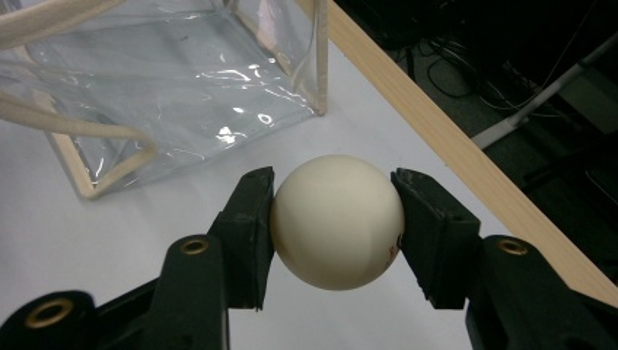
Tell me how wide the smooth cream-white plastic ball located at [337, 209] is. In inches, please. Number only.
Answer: 1.4
